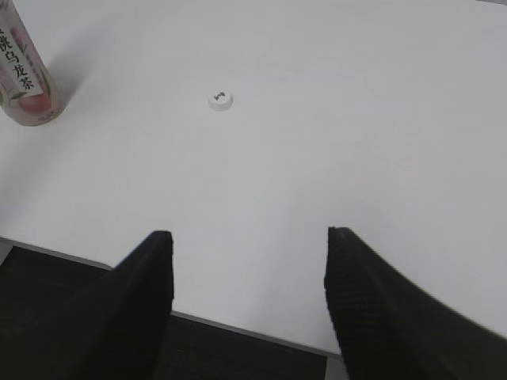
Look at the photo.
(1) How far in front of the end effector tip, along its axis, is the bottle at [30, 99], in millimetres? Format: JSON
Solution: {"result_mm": 331}
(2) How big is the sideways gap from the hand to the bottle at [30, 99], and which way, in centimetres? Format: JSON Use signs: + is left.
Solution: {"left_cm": 23.5}
